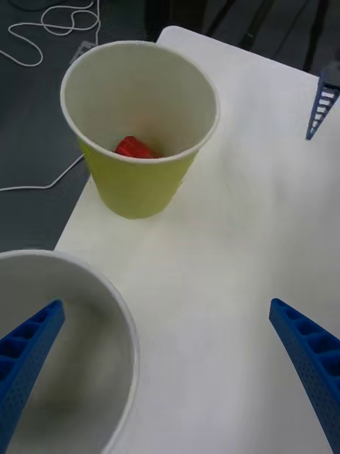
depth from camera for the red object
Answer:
approx. 44.8 cm
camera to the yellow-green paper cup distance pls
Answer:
approx. 46.8 cm
